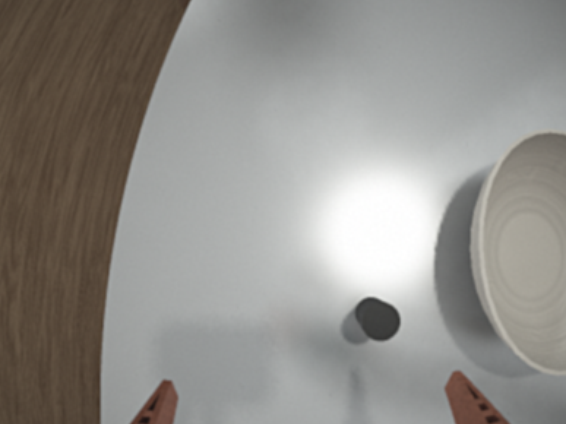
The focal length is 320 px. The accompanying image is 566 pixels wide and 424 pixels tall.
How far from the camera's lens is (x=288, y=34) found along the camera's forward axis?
0.285m

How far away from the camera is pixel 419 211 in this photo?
0.238m

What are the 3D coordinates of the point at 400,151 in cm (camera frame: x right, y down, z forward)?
(9.4, -5.2, 24.9)

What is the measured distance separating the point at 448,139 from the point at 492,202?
65 mm

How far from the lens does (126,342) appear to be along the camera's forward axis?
249mm

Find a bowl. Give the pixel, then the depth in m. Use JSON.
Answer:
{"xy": [556, 252], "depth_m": 0.210}

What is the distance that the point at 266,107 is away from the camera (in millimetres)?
271

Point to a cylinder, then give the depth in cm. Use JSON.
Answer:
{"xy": [378, 319], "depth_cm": 18.1}

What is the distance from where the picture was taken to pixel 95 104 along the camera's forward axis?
1.766 ft

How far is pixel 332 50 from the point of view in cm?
27.5

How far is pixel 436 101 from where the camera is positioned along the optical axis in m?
0.253

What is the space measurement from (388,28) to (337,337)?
288 mm

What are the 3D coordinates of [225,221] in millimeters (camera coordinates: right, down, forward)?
(-46, 7, 256)

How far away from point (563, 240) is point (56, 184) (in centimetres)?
69.8

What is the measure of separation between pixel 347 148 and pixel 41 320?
568mm

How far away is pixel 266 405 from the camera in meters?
0.223
